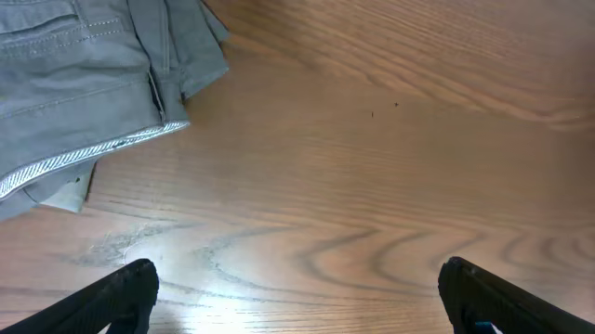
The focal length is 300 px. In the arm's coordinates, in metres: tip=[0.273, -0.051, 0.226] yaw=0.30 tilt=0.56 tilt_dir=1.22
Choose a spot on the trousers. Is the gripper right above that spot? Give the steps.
Trousers: pixel (74, 66)
Going straight down, the gripper lands at: (218, 193)
Gap right in the image ≈ -0.111 m
Gap up in the image ≈ 0.105 m
Image right, in the arm's axes = (cos(yaw), sin(yaw)) = (cos(0.30), sin(0.30)) = (0.955, 0.296)
Image up, in the arm's axes = (-sin(yaw), cos(yaw)) = (-0.296, 0.955)
Move = gap right · image right + gap up · image up = -0.111 · (0.955, 0.296) + 0.105 · (-0.296, 0.955) = (-0.137, 0.067) m
New position = tip + move = (0.273, -0.051) + (-0.137, 0.067) = (0.136, 0.016) m
Length of the move = √((-0.137)² + 0.067²) = 0.153 m
Lined up (within 0.02 m)? 0.153 ≥ 0.02, so no
